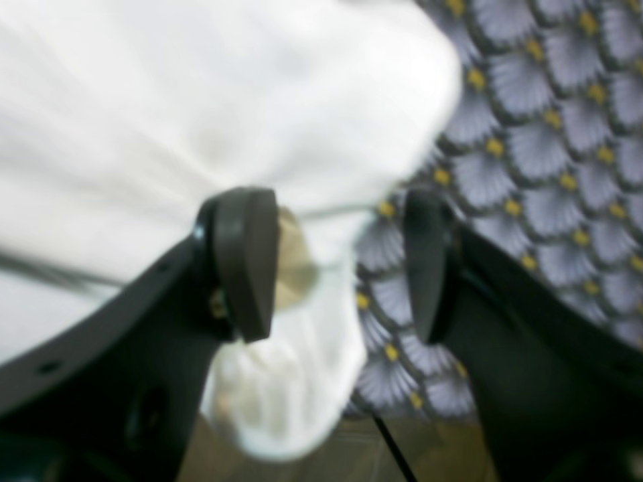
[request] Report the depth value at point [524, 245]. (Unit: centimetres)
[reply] 16.0 cm.
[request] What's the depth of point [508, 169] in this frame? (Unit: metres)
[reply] 0.149 m.
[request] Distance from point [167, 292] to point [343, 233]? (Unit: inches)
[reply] 2.7 in.
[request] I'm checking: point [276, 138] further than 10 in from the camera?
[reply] No.
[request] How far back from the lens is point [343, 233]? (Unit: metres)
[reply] 0.131 m.
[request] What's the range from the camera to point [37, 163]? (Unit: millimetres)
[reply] 115 mm.
